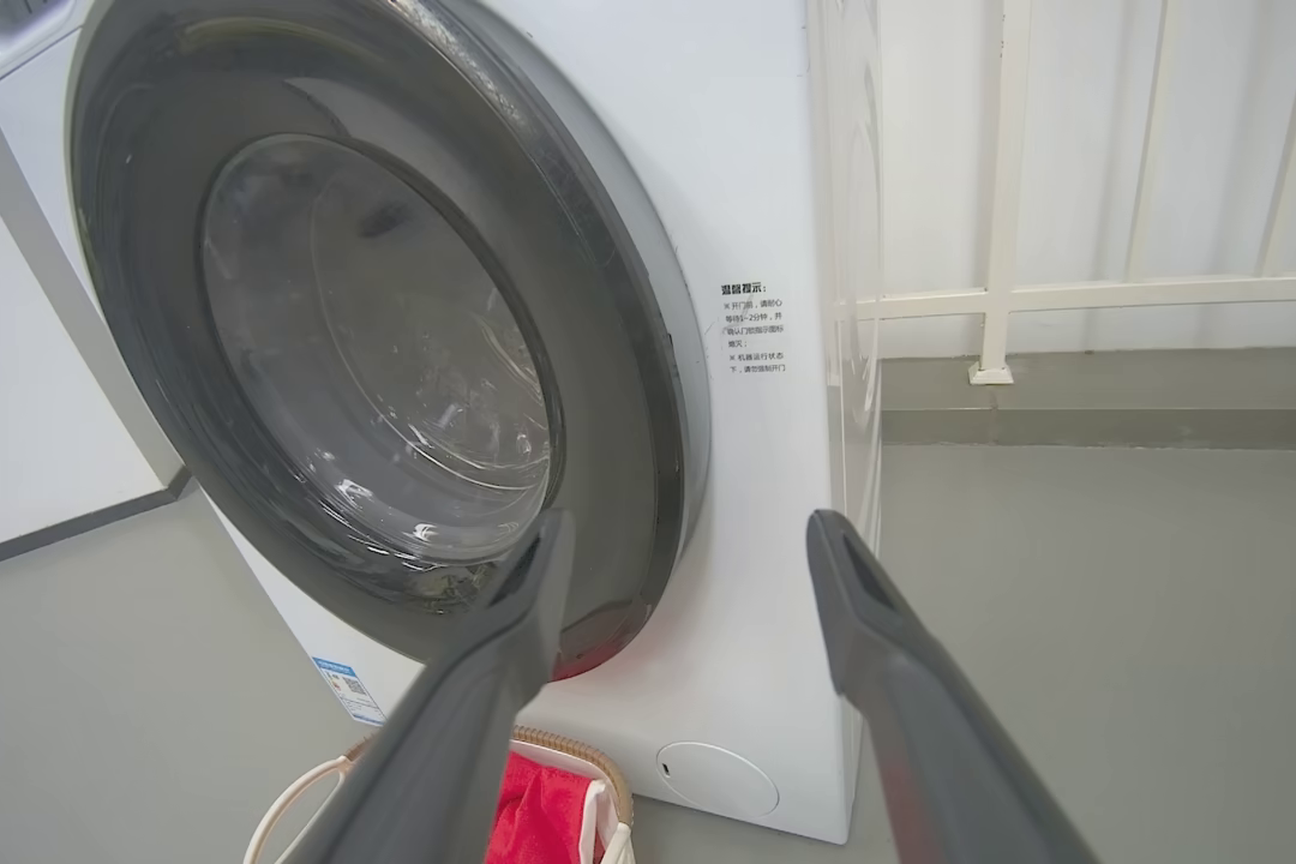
Grasp planning: width of the warning sticker at pixel (754, 337)?
[A] 6cm
[B] 3cm
[C] 10cm
[B]
Determine the distance from the white railing at pixel (1005, 298) to the warning sticker at pixel (754, 337).
[A] 81cm
[B] 56cm
[A]
Tell which is farther away: the white railing or the warning sticker at pixel (754, 337).
[A] the warning sticker
[B] the white railing
[B]
